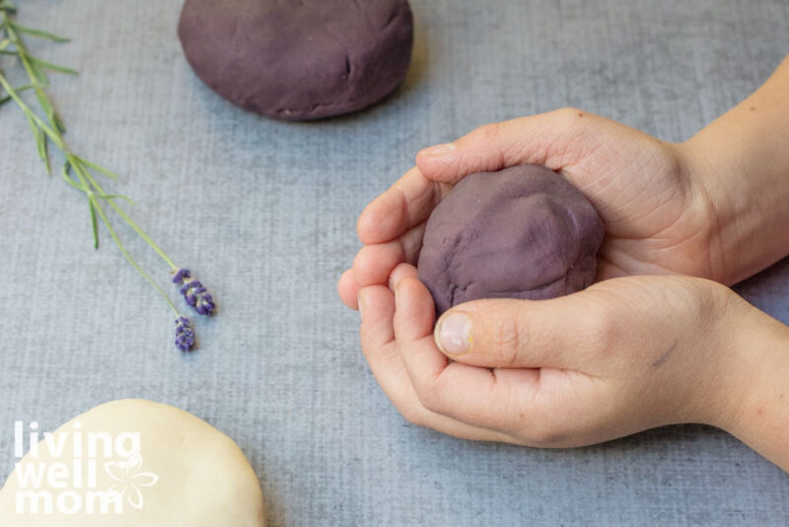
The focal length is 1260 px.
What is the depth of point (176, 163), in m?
0.52
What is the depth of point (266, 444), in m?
0.46
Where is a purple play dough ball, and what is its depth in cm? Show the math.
Position in the image: (509, 238)
Edge pixels: (420, 258), (600, 220)
Size in pixels = √((600 - 420)² + (258 - 220)²) = 184 px
Real size ≈ 6.2 cm
Depth = focal length × real size / size in pixels = 1260 × 6.2 / 184 = 42.5 cm
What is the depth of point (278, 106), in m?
0.52
